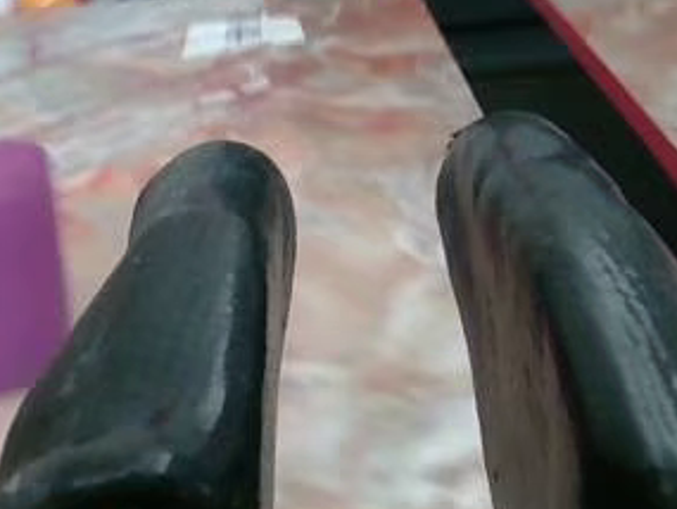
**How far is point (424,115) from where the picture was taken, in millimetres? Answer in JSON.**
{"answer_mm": 583}

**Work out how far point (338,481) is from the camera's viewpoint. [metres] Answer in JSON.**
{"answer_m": 0.298}

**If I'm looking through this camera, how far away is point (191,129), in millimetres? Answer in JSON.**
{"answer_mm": 596}

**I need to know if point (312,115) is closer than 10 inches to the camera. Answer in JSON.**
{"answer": false}

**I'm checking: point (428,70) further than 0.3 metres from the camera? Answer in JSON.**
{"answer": true}

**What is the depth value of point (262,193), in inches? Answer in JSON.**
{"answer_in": 3.7}

